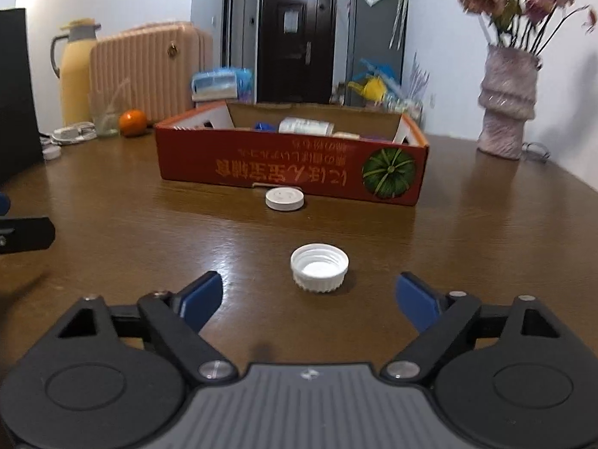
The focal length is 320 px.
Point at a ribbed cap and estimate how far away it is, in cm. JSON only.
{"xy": [320, 268], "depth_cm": 22.3}
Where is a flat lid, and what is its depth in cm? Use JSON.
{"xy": [284, 199], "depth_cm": 33.0}
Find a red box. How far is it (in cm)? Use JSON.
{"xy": [293, 166], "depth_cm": 34.9}
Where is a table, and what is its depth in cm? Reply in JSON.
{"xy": [503, 235], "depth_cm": 29.9}
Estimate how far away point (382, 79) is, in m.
2.522
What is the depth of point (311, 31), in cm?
437.0
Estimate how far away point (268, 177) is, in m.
0.360
